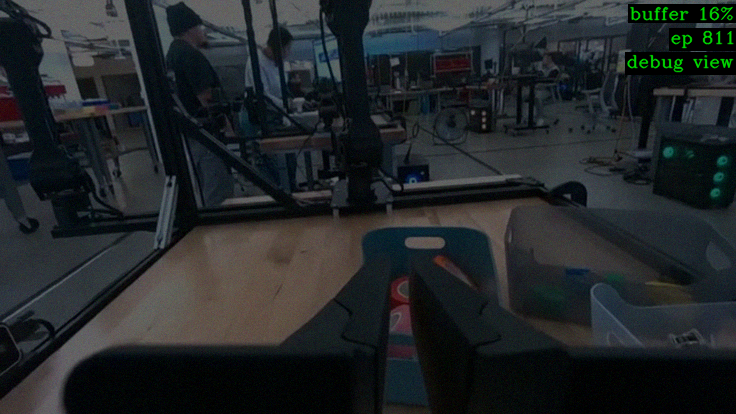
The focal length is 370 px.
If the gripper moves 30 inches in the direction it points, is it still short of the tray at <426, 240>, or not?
No.

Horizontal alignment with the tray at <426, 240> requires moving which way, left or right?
right

